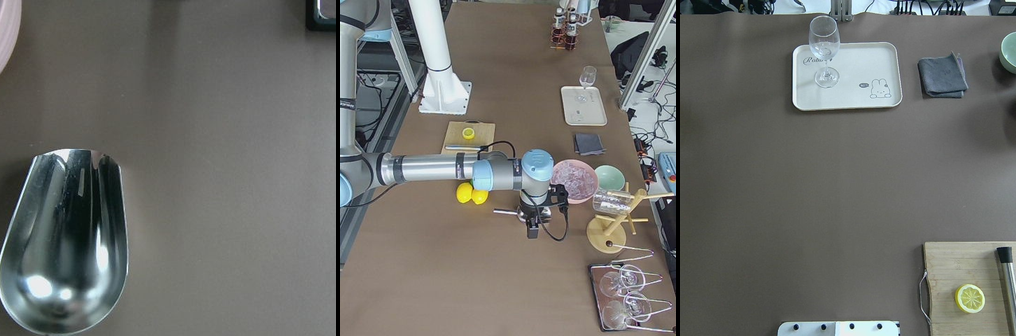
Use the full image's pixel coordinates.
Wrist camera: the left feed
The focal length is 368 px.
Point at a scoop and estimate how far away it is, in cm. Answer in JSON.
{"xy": [65, 255], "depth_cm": 29.6}
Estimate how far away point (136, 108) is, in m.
0.323
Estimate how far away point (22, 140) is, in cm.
31.5
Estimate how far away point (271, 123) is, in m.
0.333
